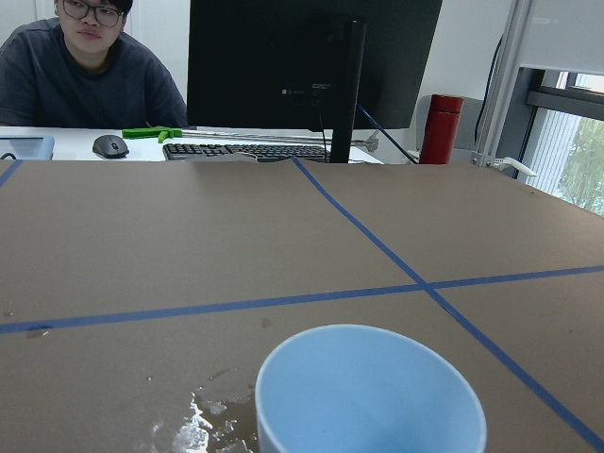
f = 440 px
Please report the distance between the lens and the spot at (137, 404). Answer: The spot at (137, 404) sits about 23.9 centimeters away.
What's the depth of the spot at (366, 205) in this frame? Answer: Around 57.6 centimeters.
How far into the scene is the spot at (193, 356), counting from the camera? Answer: Around 27.9 centimeters.
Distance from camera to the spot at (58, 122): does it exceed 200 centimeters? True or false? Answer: False
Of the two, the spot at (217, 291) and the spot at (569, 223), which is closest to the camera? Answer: The spot at (217, 291) is nearer.
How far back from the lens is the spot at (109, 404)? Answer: 23.7 centimeters from the camera.
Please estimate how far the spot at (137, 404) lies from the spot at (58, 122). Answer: My estimate is 115.5 centimeters.
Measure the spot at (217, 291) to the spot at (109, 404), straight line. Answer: Around 12.7 centimeters, point to point.
